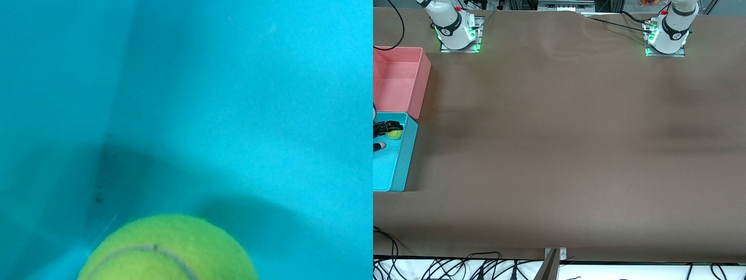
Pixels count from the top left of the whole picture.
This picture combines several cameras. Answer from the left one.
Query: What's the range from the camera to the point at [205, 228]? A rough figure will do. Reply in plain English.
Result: The point at [205, 228] sits about 133 millimetres away.
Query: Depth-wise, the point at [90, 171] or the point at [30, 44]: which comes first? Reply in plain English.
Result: the point at [30, 44]
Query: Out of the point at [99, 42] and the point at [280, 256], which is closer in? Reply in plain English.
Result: Going with the point at [99, 42].
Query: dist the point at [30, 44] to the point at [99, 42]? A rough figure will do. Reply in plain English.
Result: Looks like 39 millimetres.
